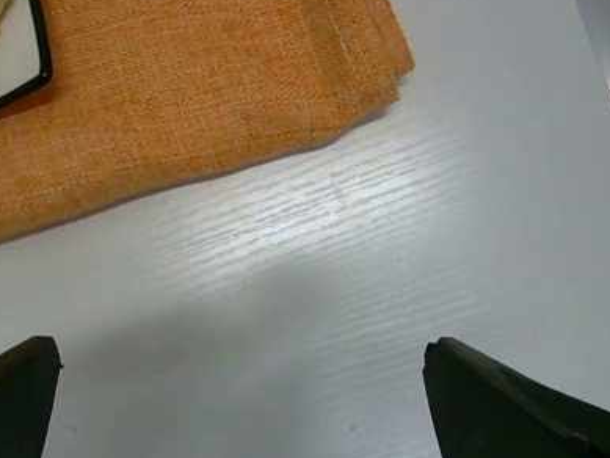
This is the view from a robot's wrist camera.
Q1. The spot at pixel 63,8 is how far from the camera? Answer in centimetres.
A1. about 24.4 centimetres

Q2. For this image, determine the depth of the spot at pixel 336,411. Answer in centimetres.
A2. about 25.1 centimetres

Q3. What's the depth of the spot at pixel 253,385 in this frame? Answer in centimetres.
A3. about 25.0 centimetres

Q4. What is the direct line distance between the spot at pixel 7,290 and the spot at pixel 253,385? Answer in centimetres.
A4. about 11.1 centimetres

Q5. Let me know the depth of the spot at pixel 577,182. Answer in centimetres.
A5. about 26.2 centimetres

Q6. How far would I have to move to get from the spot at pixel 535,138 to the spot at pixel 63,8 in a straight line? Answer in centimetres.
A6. about 19.9 centimetres

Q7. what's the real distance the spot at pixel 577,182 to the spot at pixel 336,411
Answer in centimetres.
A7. about 13.6 centimetres

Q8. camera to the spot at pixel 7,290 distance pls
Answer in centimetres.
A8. about 24.8 centimetres

